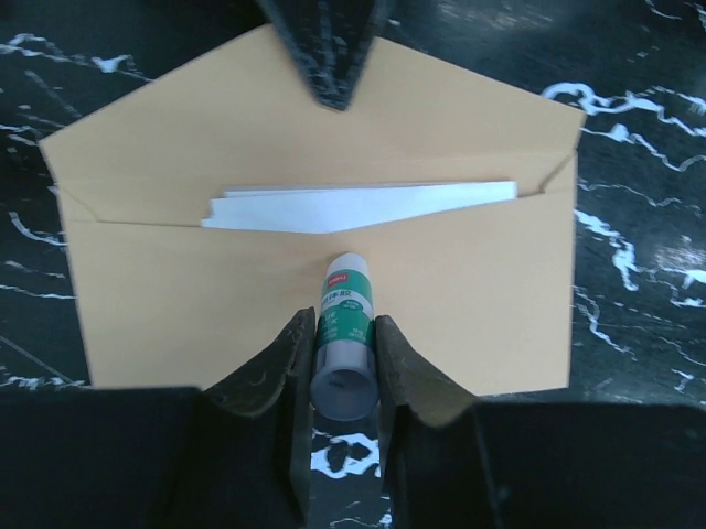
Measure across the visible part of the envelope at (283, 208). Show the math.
Physical size ~ 22.0 cm
Edge pixels: (61, 205), (571, 213)
Size in the image = sqrt((571 - 61)**2 + (213 - 205)**2) = 510 px
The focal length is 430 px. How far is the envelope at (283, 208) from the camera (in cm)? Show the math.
Distance from the camera = focal length * physical size / size in the image = 430 * 22.0 / 510 = 18.5 cm
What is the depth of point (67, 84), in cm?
17.2
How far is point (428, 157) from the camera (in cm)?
18.3
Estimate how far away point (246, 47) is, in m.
0.17
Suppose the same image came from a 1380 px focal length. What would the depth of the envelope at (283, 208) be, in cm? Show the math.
Distance from the camera = focal length * physical size / size in the image = 1380 * 22.0 / 510 = 59.5 cm
